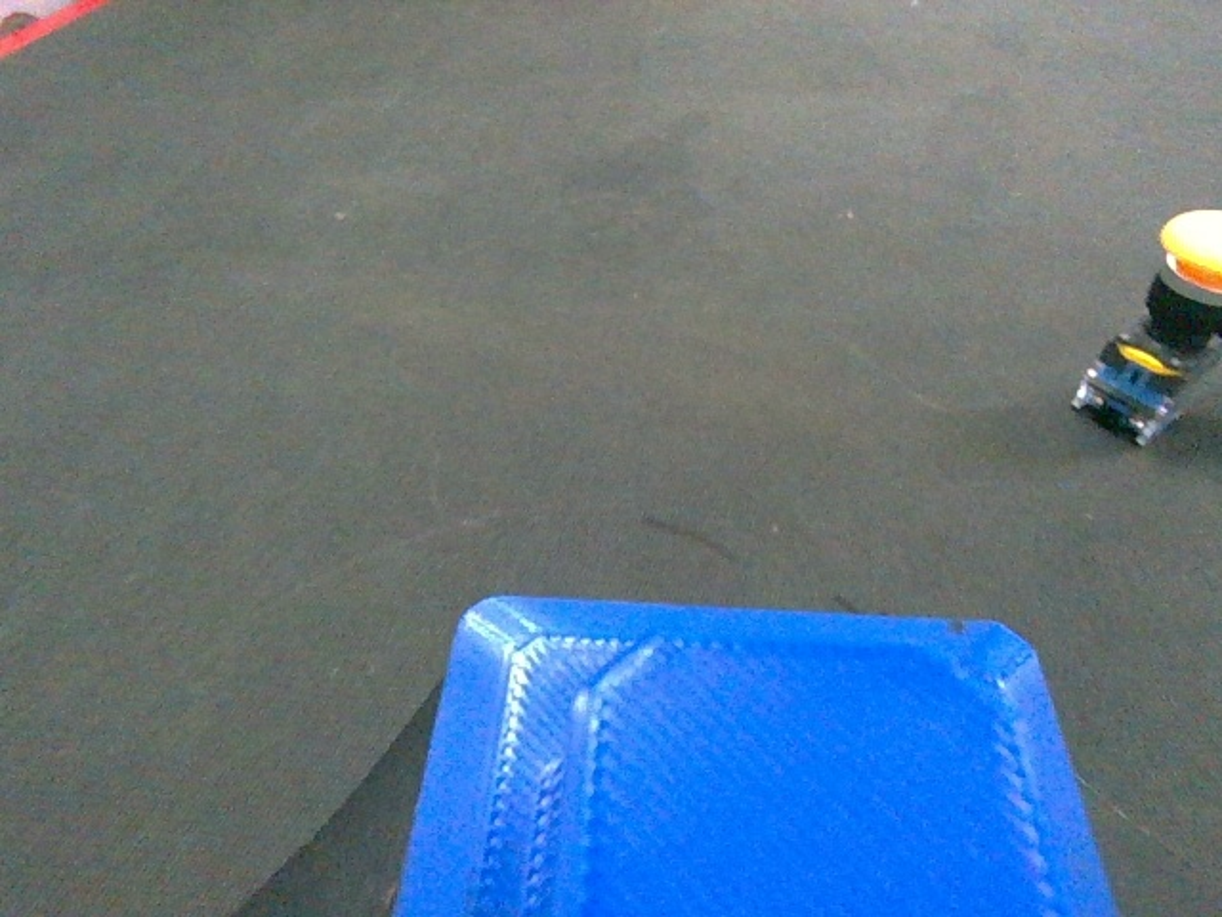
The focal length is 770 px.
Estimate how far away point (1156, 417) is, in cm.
28.4
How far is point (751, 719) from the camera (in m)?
0.070
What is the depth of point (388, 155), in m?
0.494
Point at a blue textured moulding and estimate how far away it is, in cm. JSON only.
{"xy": [638, 759], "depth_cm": 6.7}
